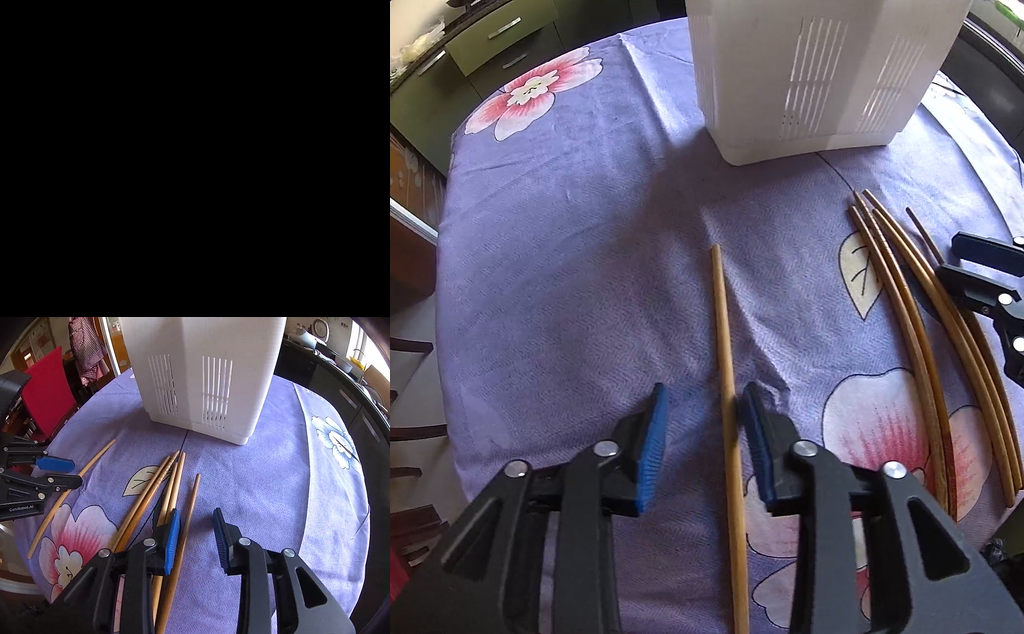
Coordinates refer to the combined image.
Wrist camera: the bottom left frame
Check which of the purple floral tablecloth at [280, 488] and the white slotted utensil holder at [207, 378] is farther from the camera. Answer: Looking at the purple floral tablecloth at [280, 488] and the white slotted utensil holder at [207, 378], the one further back is the purple floral tablecloth.
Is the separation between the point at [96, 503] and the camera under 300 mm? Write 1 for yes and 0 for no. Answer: 1
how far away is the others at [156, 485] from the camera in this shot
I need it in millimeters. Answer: The depth of the others at [156, 485] is 139 mm.
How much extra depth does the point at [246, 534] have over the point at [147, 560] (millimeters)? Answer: Subtracting the depth of the point at [147, 560] from that of the point at [246, 534] gives 51 mm.
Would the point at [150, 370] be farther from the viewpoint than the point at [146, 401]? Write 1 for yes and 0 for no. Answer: 0
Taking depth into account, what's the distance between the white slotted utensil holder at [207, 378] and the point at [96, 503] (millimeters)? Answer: The distance of the white slotted utensil holder at [207, 378] from the point at [96, 503] is about 162 mm.
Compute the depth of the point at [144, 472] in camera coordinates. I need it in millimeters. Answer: Looking through the camera, the point at [144, 472] is about 151 mm away.
